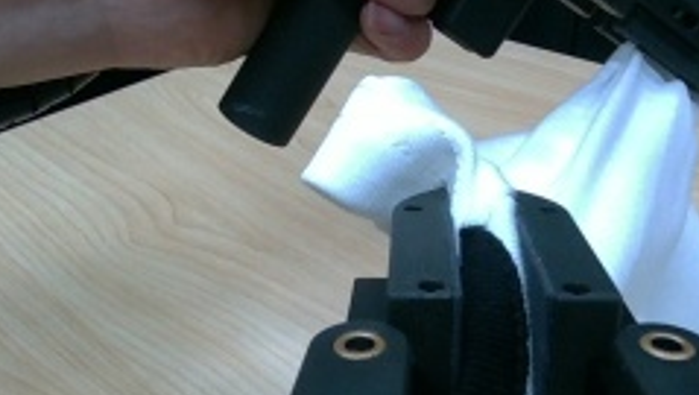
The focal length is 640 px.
[INFO] camera range to the spot at (48, 100) (mm): 177
[INFO] camera distance the spot at (1, 212) minus the white cloth located at (615, 188) (mm): 250
[INFO] the spot at (469, 343) distance to camera (mm): 82
